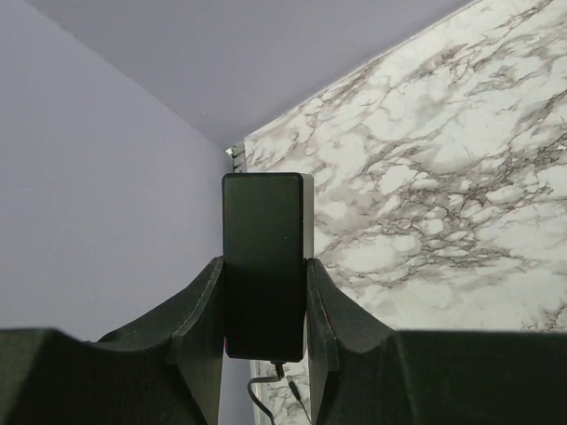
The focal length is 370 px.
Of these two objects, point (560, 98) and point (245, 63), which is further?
point (245, 63)

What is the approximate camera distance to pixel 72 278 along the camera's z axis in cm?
41.1

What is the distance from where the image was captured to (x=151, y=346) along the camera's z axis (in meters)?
0.06

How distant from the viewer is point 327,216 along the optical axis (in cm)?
58.6

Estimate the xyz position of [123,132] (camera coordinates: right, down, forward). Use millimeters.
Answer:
(-253, -126, 577)

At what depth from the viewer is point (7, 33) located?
0.47 metres

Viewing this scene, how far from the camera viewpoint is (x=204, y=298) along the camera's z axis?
101mm

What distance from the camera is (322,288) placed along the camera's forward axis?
10.8 cm

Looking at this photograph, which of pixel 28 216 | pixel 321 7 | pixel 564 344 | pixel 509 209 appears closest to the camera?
pixel 564 344

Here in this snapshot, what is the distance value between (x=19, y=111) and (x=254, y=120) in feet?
1.39

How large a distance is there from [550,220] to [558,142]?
0.340 feet

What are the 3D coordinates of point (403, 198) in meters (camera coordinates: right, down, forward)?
(0.173, -0.020, 0.526)

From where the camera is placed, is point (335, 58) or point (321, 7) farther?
point (335, 58)

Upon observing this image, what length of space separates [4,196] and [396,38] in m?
0.63

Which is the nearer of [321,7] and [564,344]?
[564,344]

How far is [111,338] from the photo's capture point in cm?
7.1

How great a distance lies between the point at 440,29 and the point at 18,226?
2.214 ft

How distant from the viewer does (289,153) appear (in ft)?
2.27

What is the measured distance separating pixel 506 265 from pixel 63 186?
1.775ft

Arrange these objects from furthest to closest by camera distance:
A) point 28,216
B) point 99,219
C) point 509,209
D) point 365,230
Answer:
point 365,230
point 99,219
point 509,209
point 28,216

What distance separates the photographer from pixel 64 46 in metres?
0.54

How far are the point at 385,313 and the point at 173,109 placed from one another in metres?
0.54

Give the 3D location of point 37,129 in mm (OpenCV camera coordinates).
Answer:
(-304, -102, 449)
